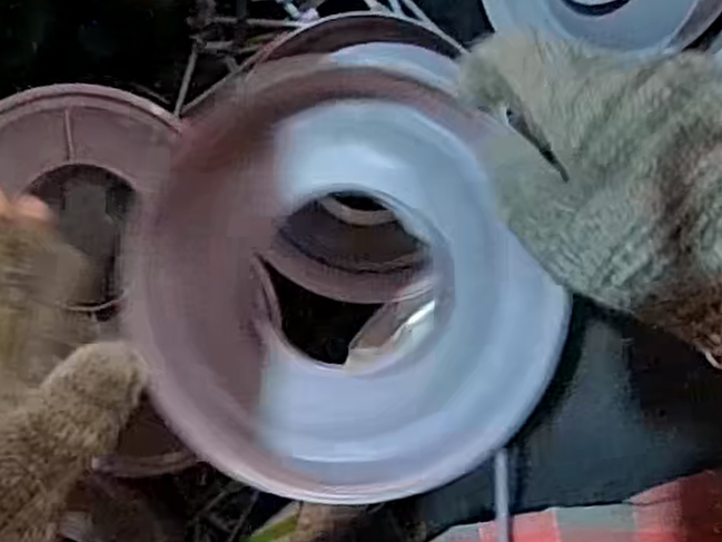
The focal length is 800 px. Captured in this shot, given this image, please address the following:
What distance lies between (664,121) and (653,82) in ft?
0.042

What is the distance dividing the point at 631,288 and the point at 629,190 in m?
0.034

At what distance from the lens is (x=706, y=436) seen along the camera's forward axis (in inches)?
14.91

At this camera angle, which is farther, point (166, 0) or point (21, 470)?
point (166, 0)

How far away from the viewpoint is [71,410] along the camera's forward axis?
231mm

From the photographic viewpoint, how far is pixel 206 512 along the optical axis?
53.4 centimetres

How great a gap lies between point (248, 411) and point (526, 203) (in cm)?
13.4

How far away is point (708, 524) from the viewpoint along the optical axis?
42.1 cm

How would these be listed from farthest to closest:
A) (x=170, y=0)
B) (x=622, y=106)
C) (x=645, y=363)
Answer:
(x=170, y=0) → (x=645, y=363) → (x=622, y=106)

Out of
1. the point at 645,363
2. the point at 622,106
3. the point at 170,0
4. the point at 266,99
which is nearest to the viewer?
the point at 622,106

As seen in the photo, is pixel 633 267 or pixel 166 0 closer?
pixel 633 267

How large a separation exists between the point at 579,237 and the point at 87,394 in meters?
0.156

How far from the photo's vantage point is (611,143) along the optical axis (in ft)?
0.759

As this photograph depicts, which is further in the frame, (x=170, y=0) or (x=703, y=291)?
(x=170, y=0)

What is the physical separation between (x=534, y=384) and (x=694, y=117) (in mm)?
117

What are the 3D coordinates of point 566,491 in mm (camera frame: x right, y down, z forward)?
(106, 113, 413)

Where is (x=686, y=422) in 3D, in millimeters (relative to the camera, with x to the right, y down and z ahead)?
(154, 72, 382)

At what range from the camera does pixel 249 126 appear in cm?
31.4

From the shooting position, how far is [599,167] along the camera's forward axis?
0.237 meters

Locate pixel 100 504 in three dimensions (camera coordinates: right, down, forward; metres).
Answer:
(-0.150, 0.135, 0.459)

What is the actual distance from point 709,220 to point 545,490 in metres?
0.225

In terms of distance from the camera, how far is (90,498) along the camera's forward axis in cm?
46.1

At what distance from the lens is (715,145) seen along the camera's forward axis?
0.772 feet
